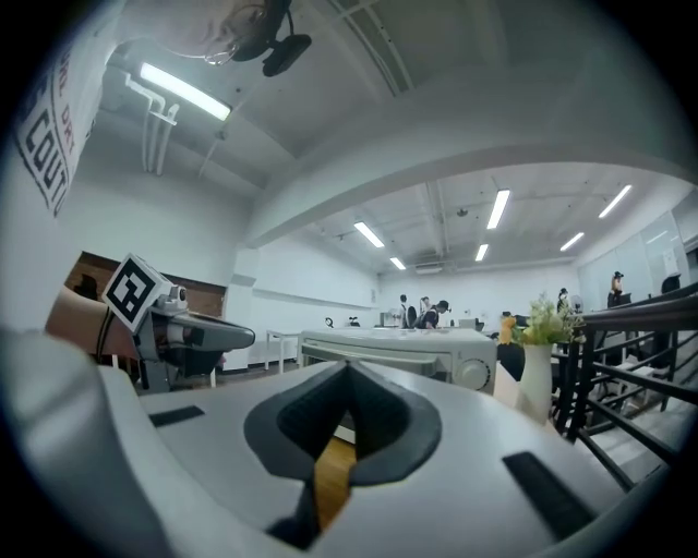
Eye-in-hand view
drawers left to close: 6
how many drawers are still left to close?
6 drawers
From where this photo was taken, how far away is the oven at [404, 354]? No need to be exact.
1 foot
I need to know which is nearer the camera, the spot at pixel [311, 303] or the spot at pixel [393, 137].
The spot at pixel [393, 137]
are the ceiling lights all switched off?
no, they're on
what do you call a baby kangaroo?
a joey
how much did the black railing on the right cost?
i can't tell the railing's price from a photo.
For this image, determine the depth of the spot at pixel [324, 281]. No need to be exact.
14 feet
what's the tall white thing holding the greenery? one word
vase
